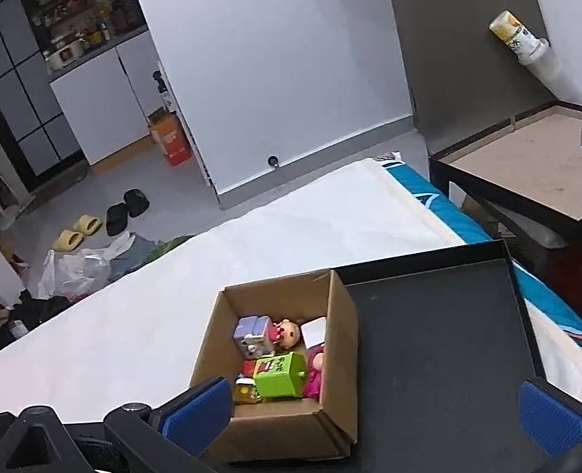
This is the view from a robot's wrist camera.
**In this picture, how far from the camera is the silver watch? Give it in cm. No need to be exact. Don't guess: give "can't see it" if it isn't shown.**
can't see it

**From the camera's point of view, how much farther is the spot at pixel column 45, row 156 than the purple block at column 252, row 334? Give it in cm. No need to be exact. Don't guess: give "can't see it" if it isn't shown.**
263

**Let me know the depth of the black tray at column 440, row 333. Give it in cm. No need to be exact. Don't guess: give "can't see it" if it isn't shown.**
51

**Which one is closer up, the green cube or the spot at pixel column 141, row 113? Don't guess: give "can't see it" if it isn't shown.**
green cube

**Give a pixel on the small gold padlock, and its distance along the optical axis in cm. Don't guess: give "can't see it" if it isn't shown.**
can't see it

